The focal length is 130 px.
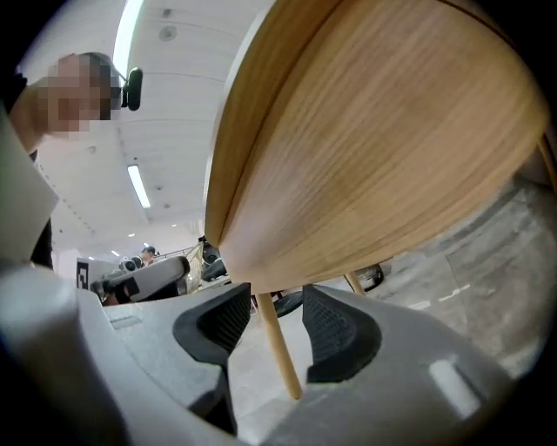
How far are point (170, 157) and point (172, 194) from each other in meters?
1.05

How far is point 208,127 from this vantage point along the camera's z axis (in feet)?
6.08

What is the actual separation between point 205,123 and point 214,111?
24.2cm

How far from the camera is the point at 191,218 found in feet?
12.08

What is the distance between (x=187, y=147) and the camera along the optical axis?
1946 millimetres

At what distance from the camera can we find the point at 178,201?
2905 millimetres

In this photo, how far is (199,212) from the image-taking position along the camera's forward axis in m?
3.79

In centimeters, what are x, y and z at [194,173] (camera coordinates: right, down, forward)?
(-181.1, -102.5, 252.3)

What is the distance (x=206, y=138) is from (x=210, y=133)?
0.389 ft

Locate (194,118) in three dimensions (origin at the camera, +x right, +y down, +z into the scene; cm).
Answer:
(-131.8, -163.7, 157.6)

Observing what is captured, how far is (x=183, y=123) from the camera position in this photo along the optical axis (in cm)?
154.0

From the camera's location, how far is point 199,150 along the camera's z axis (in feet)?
7.00

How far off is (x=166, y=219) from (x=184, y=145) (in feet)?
7.74

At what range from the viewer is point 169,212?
300.1cm
